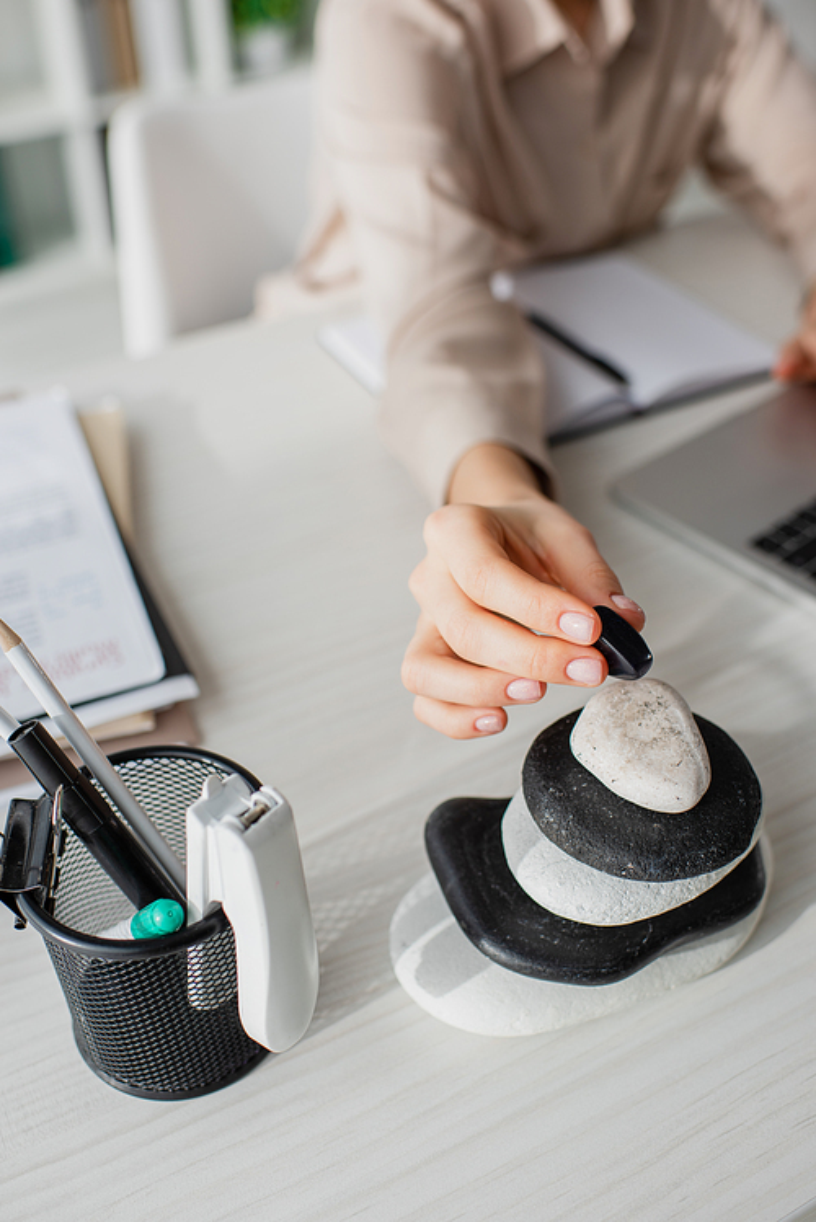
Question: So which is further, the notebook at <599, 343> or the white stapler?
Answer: The notebook is the more distant one.

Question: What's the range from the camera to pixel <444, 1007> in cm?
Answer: Close to 48.4cm.

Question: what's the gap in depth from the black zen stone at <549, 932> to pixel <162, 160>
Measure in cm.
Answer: I'd say 51.4cm.

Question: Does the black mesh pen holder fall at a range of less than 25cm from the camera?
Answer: no

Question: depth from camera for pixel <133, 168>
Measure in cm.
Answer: I'd estimate 98.4cm.

